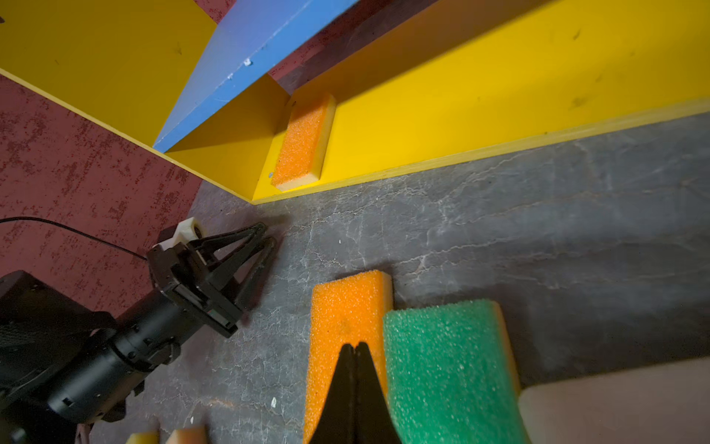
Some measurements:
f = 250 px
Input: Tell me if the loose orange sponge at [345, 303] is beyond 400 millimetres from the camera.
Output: no
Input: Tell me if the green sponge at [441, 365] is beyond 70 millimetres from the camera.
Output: yes
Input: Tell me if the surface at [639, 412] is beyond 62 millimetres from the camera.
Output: yes
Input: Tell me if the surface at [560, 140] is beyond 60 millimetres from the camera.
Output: yes
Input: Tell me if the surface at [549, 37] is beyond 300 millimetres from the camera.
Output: no
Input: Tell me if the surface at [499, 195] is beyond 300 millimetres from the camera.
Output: no
